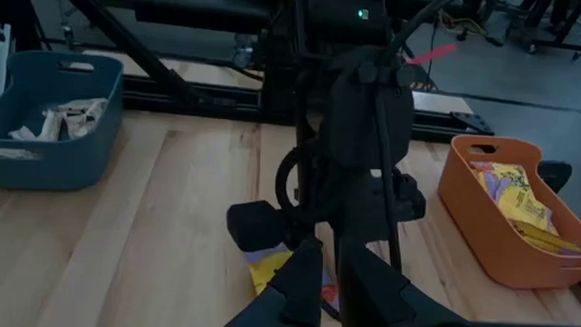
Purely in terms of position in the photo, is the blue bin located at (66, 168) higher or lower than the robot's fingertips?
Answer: higher
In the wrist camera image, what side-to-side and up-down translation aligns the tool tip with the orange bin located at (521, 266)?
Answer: 9.3 in right; 5.9 in down
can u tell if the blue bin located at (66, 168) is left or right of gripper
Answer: left
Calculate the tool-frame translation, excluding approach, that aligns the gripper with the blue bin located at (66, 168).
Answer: 9.8 in left; 2.2 in down
